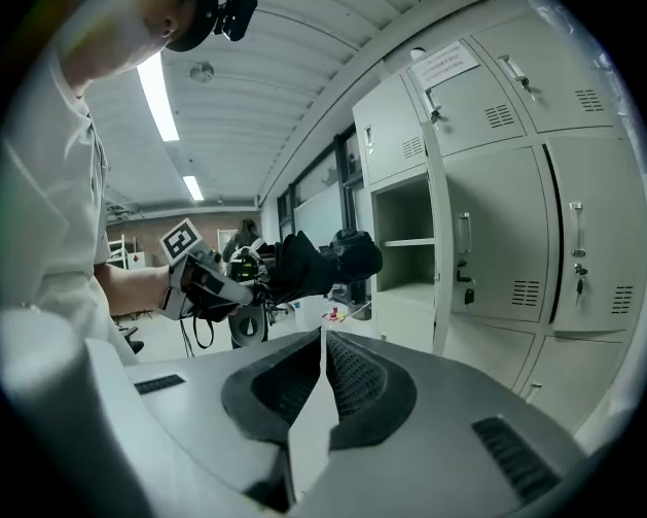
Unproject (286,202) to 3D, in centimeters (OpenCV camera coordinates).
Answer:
(-101.6, -154.9, 405.4)

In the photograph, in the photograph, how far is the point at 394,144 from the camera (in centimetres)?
45.9

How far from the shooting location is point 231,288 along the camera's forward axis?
209mm

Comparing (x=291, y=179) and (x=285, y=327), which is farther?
(x=291, y=179)

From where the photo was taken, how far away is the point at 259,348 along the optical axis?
0.08 meters

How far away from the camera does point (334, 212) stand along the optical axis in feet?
6.96

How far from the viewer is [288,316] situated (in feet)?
8.31

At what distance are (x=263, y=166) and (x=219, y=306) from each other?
3.54 meters

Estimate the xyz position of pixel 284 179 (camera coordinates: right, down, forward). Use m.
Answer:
(-0.883, -1.782, 3.222)

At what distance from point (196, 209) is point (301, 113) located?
4113mm

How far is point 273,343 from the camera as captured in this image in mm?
85

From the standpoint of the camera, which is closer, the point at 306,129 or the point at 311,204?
the point at 306,129

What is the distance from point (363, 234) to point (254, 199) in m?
5.26

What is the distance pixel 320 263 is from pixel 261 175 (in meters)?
3.93

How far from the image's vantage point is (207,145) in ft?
5.96

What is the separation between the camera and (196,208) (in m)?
3.78

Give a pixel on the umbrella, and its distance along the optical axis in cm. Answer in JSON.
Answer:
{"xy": [325, 264], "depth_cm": 24.6}
